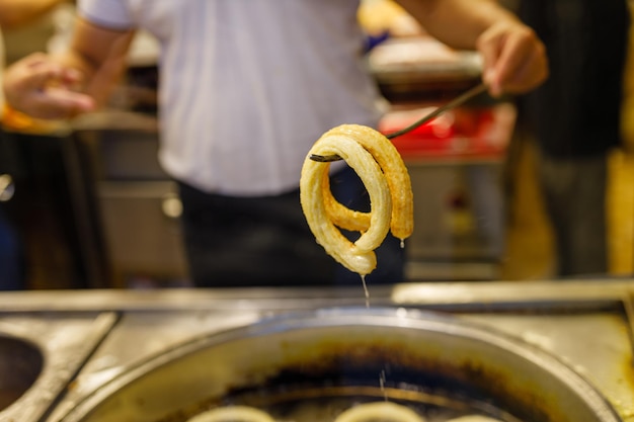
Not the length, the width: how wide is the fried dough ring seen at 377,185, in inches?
Around 4.4 in across.
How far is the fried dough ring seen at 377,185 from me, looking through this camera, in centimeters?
Roughly 99.7 cm from the viewpoint.
